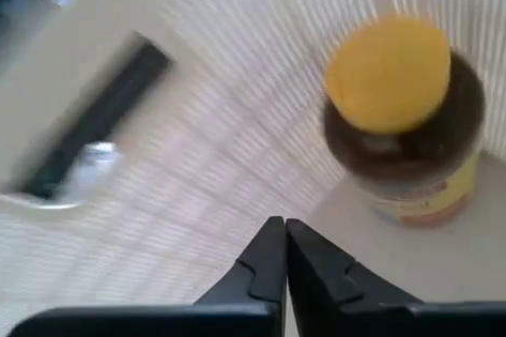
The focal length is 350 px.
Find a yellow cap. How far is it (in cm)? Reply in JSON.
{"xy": [389, 66], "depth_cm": 13.5}
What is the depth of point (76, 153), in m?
0.141
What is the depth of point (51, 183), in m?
0.142
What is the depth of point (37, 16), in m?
0.109
